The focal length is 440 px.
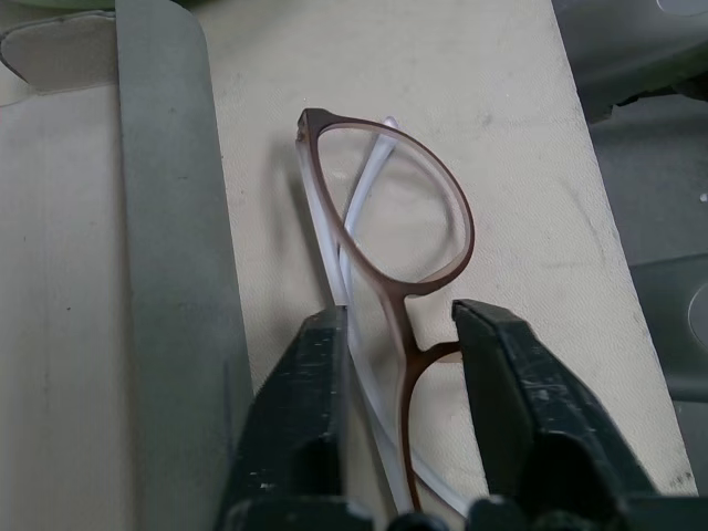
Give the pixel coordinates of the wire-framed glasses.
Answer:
(388, 239)

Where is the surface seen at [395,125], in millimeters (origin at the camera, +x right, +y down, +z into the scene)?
(13, -45, 139)

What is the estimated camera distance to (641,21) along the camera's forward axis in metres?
0.324

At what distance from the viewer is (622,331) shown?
0.124 m

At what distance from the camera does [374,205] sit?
0.452ft

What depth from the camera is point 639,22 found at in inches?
12.80

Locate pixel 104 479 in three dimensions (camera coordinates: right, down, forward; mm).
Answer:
(-59, 50, 102)

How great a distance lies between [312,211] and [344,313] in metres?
0.042

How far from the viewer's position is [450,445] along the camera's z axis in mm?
117

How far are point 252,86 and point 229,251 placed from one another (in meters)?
0.057

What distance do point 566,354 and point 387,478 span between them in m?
0.061

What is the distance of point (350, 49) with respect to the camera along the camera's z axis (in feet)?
0.475

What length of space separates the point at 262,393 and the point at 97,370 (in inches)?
2.53

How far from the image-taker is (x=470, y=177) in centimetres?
13.7

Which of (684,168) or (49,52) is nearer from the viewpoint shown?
(49,52)

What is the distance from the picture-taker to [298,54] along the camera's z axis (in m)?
0.143

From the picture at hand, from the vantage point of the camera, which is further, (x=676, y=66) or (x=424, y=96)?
(x=676, y=66)

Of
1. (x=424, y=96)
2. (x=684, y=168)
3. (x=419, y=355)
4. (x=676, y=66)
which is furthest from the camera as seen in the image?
(x=684, y=168)
